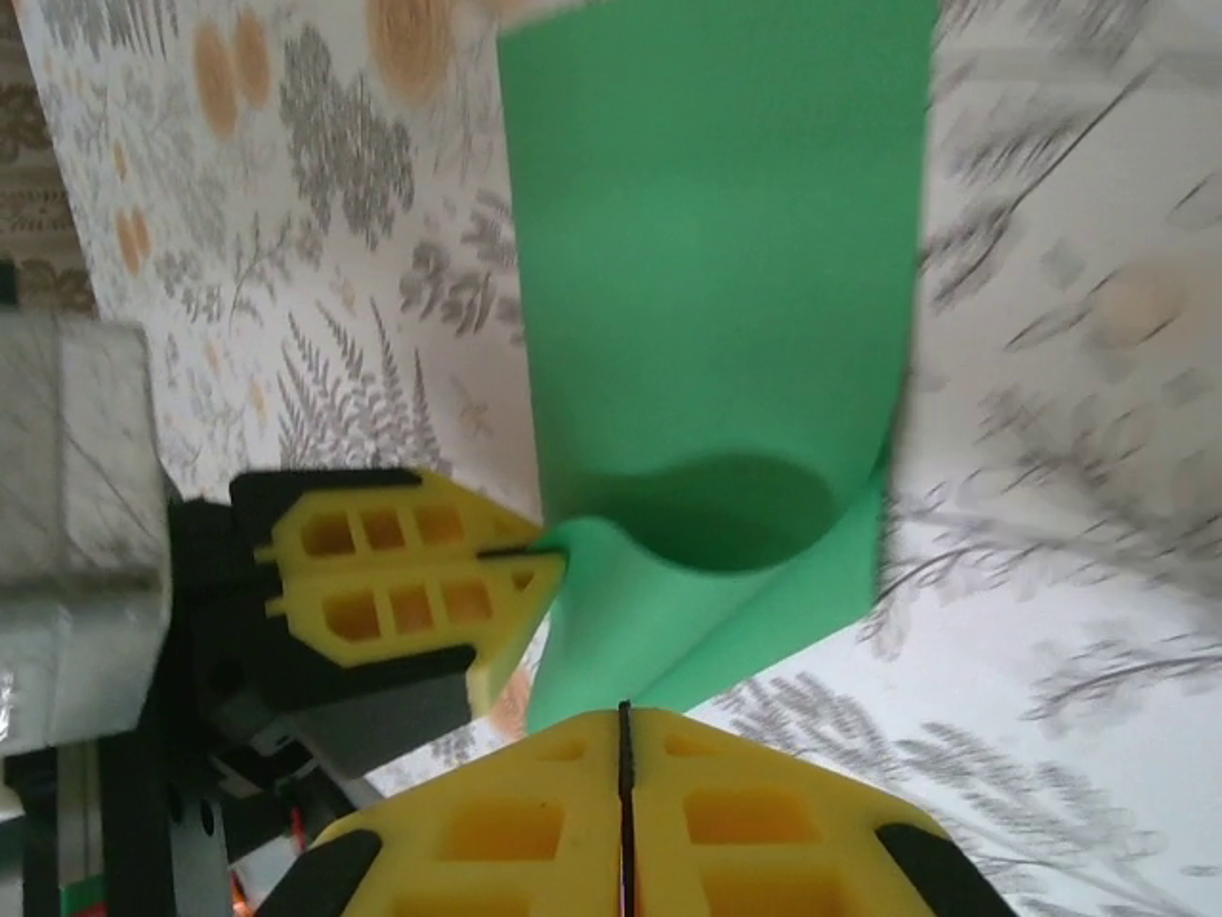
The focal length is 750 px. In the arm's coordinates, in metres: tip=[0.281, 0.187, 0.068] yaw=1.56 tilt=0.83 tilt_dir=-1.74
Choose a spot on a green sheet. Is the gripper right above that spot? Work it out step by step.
Green sheet: at (715, 153)
Going straight down, the gripper lands at: (857, 589)
Gap right in the image: about -0.034 m
Gap up in the image: about 0.073 m
Image right, in the arm's axes = (cos(yaw), sin(yaw)) = (cos(1.56), sin(1.56)) = (0.011, 1.000)
Image up, in the arm's axes = (-sin(yaw), cos(yaw)) = (-1.000, 0.011)
Move = gap right * image right + gap up * image up = -0.034 * (0.011, 1.000) + 0.073 * (-1.000, 0.011) = (-0.073, -0.033) m
New position = tip + move = (0.281, 0.187) + (-0.073, -0.033) = (0.208, 0.154) m
Distance to move = sqrt((-0.073)^2 + (-0.033)^2) = 0.080 m
Lined up (within 0.02 m)? 0.080 >= 0.02, so no
